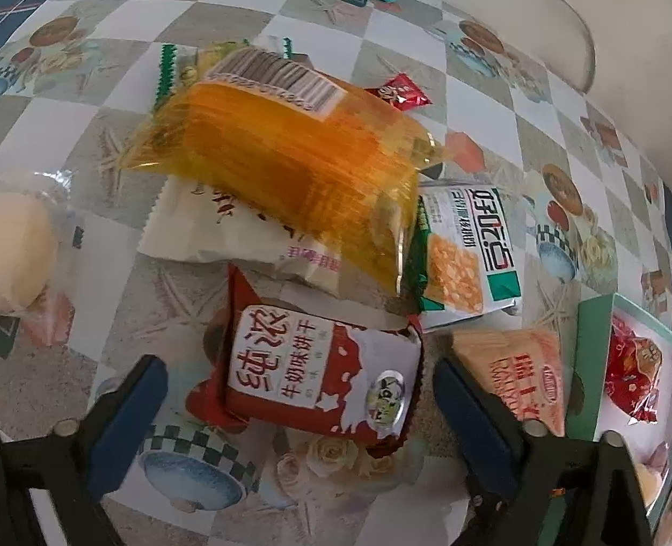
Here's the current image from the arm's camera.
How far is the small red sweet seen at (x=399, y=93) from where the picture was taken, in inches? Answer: 6.5 in
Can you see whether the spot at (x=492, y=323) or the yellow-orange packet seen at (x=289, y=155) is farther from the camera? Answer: The spot at (x=492, y=323)
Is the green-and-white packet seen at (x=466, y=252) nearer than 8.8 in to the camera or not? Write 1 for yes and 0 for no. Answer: 1
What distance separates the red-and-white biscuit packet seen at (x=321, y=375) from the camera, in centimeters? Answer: 10.5 cm
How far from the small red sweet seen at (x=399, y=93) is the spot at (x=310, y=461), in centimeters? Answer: 19.0 cm
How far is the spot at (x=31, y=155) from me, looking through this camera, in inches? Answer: 4.6 in
